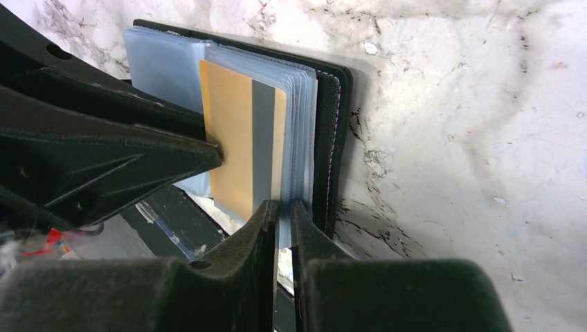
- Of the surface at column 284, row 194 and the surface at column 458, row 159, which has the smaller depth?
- the surface at column 458, row 159
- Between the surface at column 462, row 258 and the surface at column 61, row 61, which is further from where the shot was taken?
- the surface at column 61, row 61
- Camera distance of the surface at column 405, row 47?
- 3.8 in
